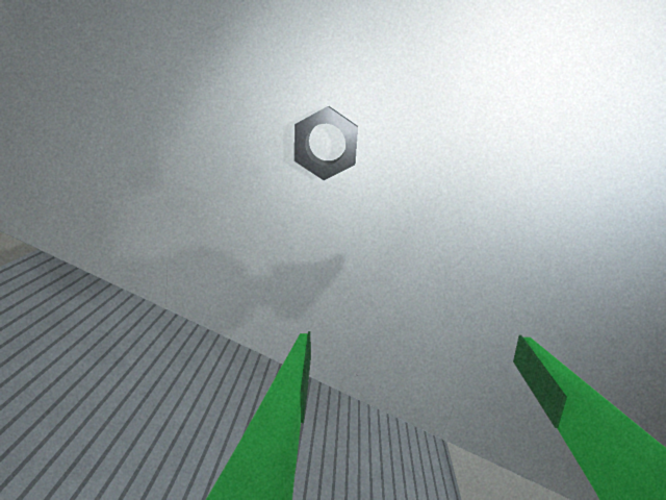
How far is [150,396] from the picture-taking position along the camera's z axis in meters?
0.636

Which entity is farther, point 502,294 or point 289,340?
point 289,340

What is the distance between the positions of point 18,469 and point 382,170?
21.60 inches

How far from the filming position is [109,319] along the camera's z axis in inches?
28.80

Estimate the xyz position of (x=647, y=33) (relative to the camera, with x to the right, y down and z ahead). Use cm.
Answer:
(18.2, -12.5, 23.0)

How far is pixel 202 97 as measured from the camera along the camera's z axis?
258 millimetres

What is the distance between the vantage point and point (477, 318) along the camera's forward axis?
0.988 ft

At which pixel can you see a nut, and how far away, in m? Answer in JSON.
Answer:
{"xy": [306, 151], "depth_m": 0.245}

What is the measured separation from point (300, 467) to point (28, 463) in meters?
0.375

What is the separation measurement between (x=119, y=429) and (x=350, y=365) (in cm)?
43.2

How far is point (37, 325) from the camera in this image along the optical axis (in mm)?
647

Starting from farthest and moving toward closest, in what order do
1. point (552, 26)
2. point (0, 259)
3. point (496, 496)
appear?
1. point (496, 496)
2. point (0, 259)
3. point (552, 26)

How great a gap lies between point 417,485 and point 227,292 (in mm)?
649

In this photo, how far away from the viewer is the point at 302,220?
0.927 ft

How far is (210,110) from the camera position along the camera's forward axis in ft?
0.854

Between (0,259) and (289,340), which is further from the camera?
(0,259)

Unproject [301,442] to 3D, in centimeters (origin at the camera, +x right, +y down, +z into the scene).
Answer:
(-5.6, 34.0, 70.3)

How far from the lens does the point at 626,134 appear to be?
25.0 cm
